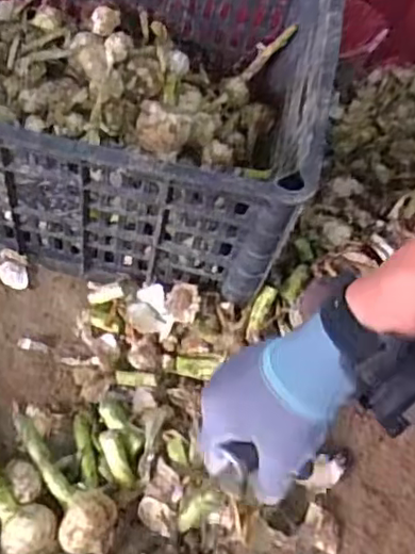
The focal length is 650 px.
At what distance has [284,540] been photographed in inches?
23.38

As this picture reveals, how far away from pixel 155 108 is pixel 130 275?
0.174 meters

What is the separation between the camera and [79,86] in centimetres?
67.2

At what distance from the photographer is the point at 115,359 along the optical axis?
26.12 inches

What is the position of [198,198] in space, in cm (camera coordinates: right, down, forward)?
(-1.0, -6.5, 54.6)

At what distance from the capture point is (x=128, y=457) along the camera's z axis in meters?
0.583

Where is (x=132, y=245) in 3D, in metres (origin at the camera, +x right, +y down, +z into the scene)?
(-0.075, -0.031, 0.629)

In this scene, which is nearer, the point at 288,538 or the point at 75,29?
the point at 288,538

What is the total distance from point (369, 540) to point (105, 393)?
0.877ft

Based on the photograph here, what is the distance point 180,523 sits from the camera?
1.874 ft

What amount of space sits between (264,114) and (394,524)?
0.445 m

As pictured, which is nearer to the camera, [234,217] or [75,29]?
[234,217]

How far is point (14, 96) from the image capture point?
2.303ft

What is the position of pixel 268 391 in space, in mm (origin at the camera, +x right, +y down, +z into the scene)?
(36, 71, 422)

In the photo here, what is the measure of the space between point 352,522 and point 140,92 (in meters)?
0.464

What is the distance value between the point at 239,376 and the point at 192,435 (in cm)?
18.2

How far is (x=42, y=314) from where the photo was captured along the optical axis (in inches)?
26.61

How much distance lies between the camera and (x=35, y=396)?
24.84 inches

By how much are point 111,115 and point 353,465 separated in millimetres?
414

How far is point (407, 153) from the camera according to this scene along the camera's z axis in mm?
764
